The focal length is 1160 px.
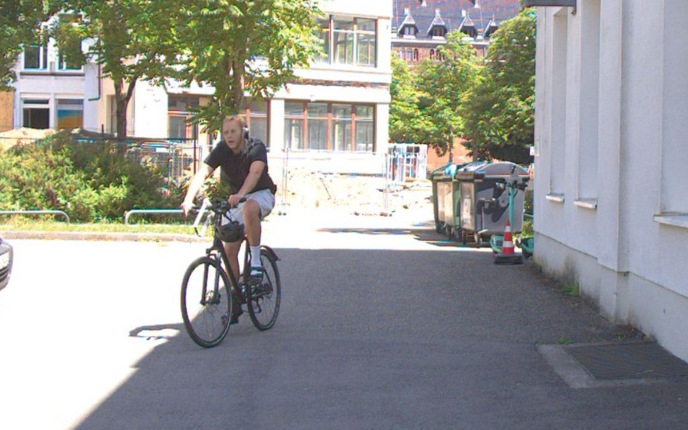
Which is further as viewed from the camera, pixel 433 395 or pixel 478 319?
pixel 478 319

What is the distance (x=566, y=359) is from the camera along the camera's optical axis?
29.1 ft

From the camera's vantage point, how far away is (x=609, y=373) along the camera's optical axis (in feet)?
26.9

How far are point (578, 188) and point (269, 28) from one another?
45.5 ft

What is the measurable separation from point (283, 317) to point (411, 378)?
2.77 meters

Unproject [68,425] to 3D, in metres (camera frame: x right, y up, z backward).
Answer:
(-1.60, -1.16, -7.01)

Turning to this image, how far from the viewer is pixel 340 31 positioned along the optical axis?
58781 mm

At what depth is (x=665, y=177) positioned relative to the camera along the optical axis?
30.4 feet

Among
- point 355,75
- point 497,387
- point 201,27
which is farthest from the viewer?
point 355,75

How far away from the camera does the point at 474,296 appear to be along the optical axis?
42.3 ft

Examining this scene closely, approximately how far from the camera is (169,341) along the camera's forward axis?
32.6 feet

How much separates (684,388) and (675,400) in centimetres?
37

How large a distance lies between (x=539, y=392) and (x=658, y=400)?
2.59 ft

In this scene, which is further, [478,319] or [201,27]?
[201,27]

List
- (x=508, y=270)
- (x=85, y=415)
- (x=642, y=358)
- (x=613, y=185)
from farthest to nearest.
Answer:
(x=508, y=270)
(x=613, y=185)
(x=642, y=358)
(x=85, y=415)

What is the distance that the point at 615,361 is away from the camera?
8.64 metres

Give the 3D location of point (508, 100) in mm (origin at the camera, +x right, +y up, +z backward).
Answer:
(9572, 6327, -66949)

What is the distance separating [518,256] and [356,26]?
43652mm

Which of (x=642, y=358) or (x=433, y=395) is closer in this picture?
(x=433, y=395)

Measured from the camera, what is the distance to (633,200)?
10404 millimetres

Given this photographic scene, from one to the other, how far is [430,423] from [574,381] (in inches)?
60.1

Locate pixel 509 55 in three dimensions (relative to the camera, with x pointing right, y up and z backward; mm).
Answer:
(10317, 9490, -71968)

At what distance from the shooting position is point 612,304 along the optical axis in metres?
10.9
